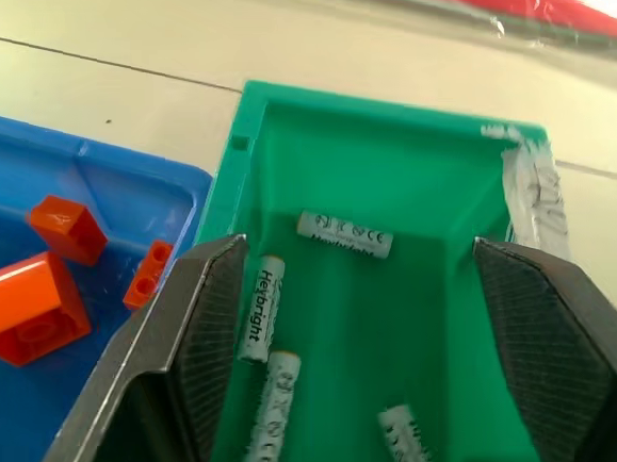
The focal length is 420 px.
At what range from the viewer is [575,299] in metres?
0.069

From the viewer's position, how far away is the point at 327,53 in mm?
297

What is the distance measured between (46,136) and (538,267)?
0.206 m

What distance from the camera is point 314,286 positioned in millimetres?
210

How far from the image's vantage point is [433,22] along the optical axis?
0.327 metres

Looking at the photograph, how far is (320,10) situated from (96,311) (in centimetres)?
26.8

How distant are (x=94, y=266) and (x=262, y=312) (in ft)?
0.272

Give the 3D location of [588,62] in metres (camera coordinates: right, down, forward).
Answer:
(0.217, -0.131, 0.327)

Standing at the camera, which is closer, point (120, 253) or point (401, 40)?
point (120, 253)

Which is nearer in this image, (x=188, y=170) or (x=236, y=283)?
(x=236, y=283)

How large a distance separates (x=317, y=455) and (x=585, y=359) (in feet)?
0.464

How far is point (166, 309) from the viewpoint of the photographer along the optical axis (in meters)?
0.066

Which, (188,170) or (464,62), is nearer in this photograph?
(188,170)

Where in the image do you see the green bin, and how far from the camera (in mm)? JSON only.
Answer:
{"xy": [388, 130], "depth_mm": 171}

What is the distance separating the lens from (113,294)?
0.191 m

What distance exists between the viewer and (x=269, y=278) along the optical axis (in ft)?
0.638

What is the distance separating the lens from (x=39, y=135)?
7.51 inches

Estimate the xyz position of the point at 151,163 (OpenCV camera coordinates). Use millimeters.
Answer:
(-71, -31, 187)
